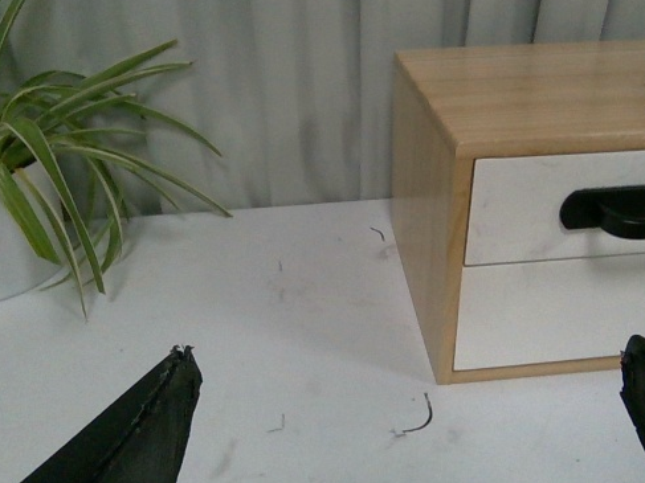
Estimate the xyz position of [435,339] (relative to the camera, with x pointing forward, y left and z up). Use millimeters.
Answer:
(422, -90, -79)

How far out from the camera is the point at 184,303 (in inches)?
21.12

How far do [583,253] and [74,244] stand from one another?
0.493 m

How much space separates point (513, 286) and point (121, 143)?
46.8 centimetres

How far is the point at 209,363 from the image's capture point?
1.522 feet

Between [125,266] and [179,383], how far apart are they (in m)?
0.538

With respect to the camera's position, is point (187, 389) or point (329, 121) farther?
point (329, 121)

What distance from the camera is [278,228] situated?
65.7cm

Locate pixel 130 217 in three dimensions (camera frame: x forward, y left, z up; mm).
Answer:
(694, 248, 31)

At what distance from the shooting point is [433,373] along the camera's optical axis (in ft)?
1.412

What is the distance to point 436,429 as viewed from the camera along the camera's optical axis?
1.275ft

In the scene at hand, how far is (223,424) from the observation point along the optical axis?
406mm

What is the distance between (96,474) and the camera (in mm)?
70

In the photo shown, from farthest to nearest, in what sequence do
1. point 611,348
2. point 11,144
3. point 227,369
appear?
point 11,144 > point 227,369 > point 611,348

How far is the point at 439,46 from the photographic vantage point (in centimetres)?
57.5

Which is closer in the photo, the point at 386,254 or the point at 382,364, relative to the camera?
the point at 382,364

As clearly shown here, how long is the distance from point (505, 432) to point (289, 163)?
0.405m
